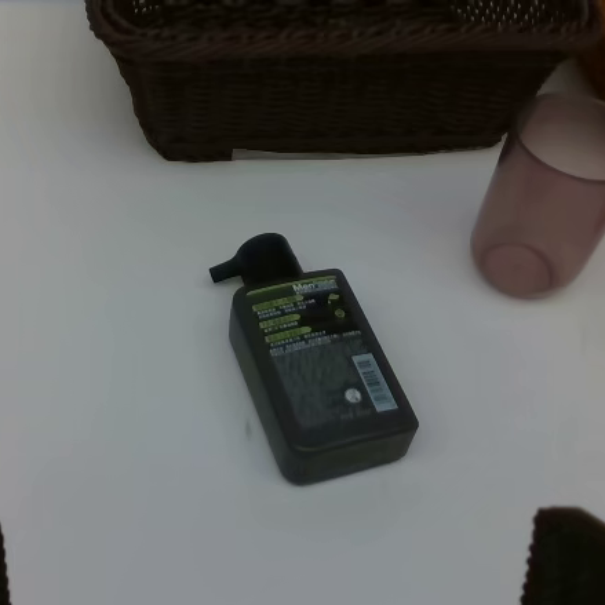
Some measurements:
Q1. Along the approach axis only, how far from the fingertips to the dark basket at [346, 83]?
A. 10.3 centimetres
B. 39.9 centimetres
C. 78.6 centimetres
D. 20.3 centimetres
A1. B

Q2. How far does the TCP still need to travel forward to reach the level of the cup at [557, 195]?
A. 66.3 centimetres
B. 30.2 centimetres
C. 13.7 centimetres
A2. B

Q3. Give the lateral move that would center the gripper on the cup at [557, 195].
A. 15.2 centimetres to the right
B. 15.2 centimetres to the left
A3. A

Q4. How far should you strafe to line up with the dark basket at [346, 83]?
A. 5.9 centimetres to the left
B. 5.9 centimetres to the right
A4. B

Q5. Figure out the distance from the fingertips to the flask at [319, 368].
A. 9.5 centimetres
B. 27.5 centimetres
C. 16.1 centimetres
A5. B

